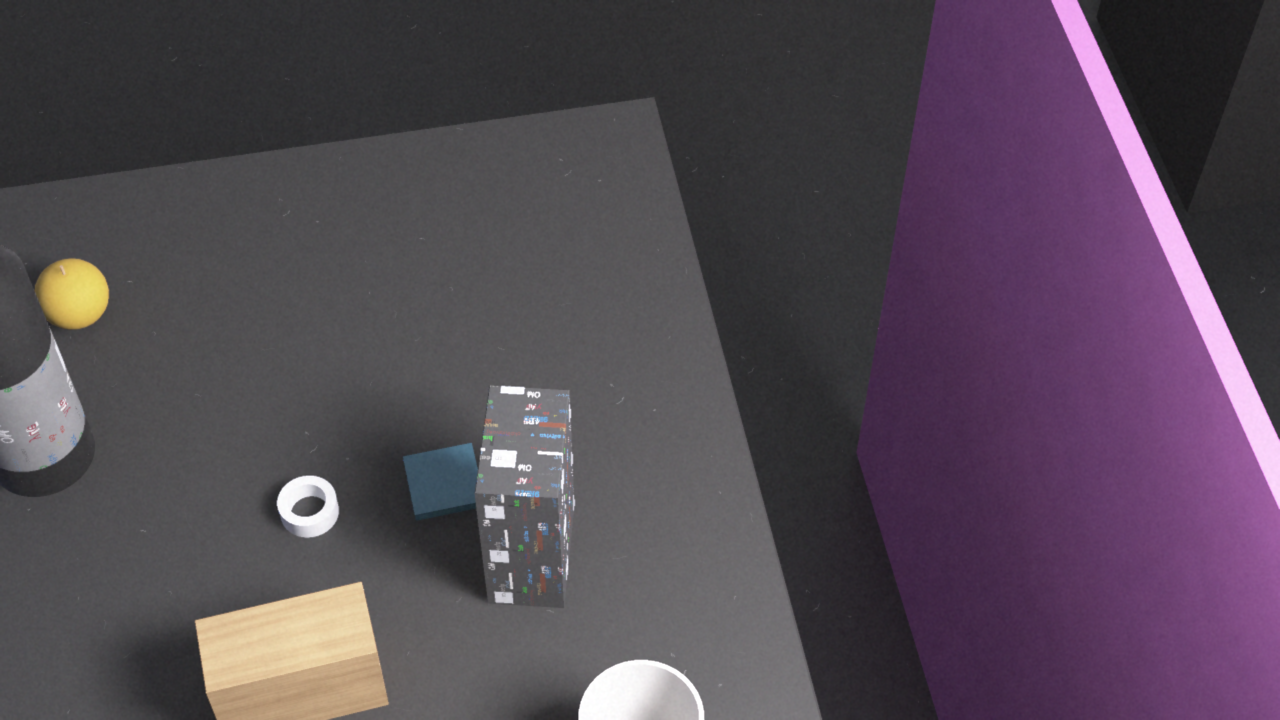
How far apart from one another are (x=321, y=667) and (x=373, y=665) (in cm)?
4.1

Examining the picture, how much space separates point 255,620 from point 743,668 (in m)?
0.383

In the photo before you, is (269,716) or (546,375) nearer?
(269,716)

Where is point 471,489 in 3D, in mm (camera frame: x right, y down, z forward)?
(-141, 108, 1624)

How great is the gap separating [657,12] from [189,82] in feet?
2.362

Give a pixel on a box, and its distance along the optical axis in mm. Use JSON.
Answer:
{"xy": [526, 495], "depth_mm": 1431}

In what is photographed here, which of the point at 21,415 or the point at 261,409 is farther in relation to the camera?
the point at 261,409

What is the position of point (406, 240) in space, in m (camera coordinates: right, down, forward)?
(-0.215, -0.110, 1.791)

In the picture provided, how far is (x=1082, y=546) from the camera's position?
5.574 feet

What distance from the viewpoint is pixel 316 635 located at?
4.770ft

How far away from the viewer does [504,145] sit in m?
1.859

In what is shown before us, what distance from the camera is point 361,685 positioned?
1.482 m

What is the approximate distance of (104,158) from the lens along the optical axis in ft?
9.279

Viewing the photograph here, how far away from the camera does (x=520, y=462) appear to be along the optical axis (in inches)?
56.99

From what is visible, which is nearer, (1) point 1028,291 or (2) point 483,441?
(2) point 483,441

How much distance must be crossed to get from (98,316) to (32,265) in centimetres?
10.7

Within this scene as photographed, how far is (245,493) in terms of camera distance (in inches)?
64.24

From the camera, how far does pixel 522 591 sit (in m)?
1.551
